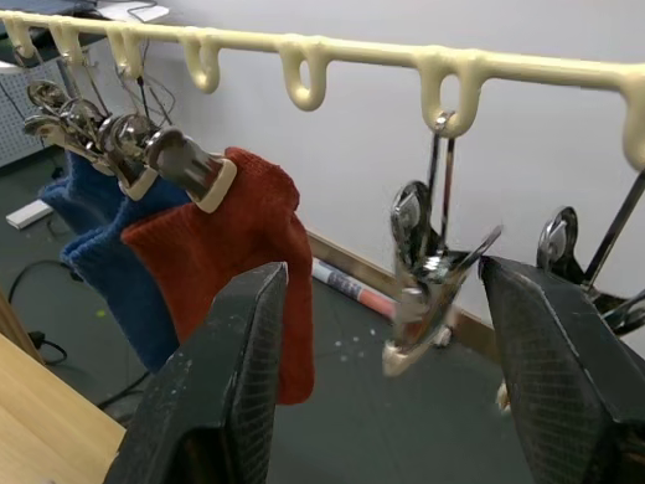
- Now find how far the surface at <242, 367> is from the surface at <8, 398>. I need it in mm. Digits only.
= 337
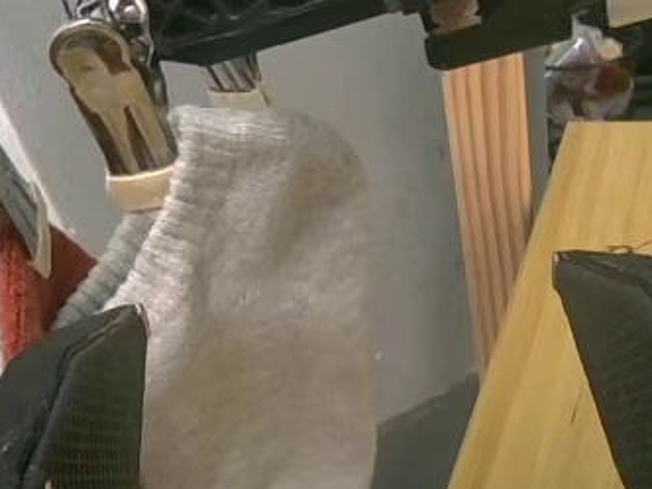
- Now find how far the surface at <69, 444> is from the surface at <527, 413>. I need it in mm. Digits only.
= 291
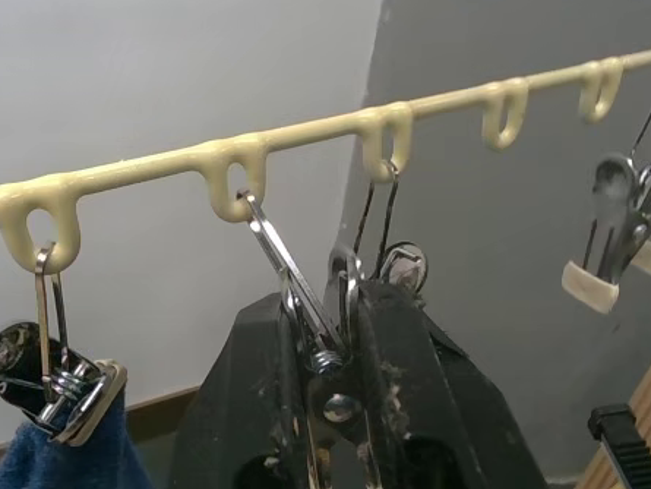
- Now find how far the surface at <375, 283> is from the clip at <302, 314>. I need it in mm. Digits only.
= 13
